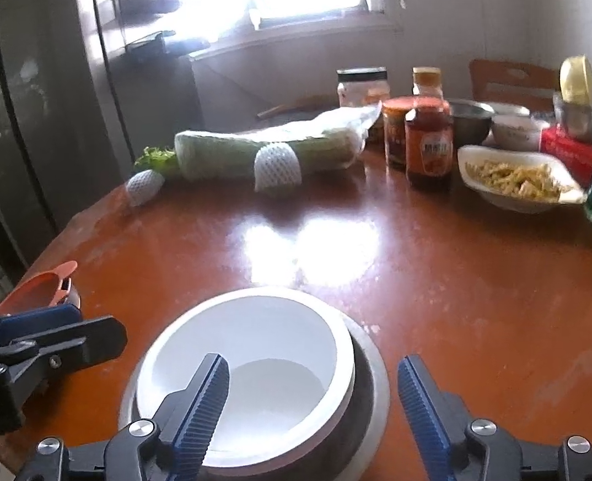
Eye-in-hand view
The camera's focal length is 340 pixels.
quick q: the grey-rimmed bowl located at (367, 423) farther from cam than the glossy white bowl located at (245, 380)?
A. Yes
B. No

B

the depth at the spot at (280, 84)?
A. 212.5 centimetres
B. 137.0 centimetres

B

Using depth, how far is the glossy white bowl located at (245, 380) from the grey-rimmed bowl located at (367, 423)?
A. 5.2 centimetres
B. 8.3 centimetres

B

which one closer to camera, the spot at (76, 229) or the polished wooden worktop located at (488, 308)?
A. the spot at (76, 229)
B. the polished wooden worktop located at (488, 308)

B

